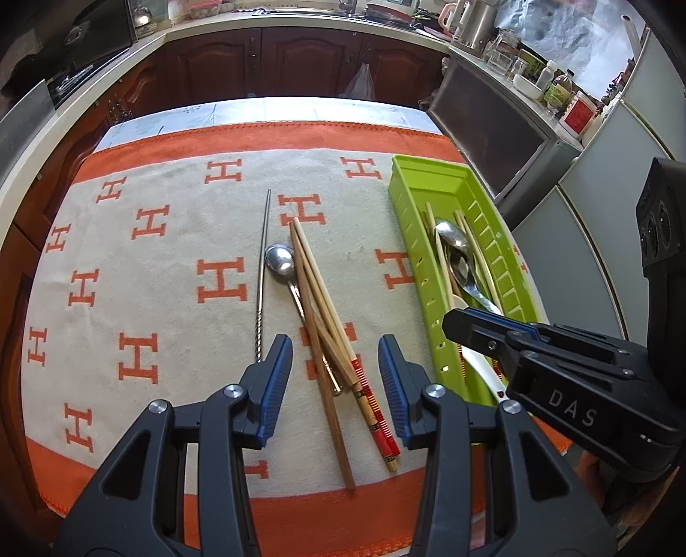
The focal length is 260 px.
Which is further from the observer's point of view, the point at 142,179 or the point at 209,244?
the point at 142,179

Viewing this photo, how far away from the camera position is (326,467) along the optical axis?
6.31 inches

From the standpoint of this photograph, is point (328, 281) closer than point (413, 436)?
No

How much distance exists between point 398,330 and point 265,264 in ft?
0.441

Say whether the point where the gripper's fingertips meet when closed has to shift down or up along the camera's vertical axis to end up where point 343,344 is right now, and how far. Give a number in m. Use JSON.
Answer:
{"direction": "down", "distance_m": 0.026}

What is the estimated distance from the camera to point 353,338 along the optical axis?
21.6 cm

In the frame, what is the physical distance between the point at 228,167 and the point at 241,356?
225 millimetres

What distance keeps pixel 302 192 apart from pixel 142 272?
0.630 feet

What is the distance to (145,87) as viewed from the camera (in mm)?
495

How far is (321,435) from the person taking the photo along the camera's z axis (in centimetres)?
17.4

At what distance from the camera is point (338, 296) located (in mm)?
233

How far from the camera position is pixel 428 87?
0.892 metres

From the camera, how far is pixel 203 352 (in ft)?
0.619

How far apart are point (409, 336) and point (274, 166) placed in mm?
246

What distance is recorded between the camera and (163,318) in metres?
0.194

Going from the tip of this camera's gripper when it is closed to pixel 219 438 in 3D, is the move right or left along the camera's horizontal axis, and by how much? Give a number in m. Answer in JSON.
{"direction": "left", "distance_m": 0.031}

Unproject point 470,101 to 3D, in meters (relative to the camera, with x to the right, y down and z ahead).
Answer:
(0.483, -0.604, 0.716)

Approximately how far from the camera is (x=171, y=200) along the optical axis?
0.833 feet

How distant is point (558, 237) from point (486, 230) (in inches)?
18.09

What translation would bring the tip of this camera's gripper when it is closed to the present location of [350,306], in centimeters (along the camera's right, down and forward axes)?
(1.3, -0.2, 10.0)

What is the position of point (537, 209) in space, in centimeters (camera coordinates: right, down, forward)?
(56.4, -16.7, 56.7)

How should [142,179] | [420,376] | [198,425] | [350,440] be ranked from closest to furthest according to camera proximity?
[198,425], [420,376], [350,440], [142,179]

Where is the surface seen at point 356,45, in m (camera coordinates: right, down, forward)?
(0.074, -0.821, 0.706)

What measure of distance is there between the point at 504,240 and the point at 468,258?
0.051 meters

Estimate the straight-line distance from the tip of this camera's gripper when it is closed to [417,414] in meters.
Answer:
0.066

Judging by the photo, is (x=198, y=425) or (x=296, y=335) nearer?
(x=198, y=425)

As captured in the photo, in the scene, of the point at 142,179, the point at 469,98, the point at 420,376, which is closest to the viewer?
the point at 420,376
